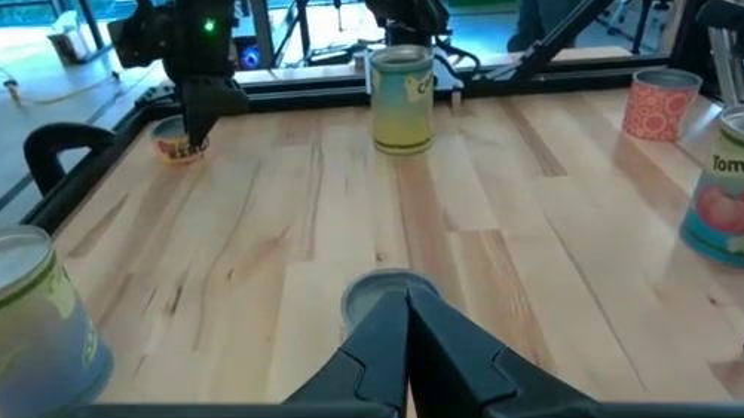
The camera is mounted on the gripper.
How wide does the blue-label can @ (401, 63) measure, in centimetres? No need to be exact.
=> 6 centimetres.
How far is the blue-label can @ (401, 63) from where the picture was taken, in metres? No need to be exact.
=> 0.48 metres.
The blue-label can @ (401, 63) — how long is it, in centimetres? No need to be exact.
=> 11 centimetres.
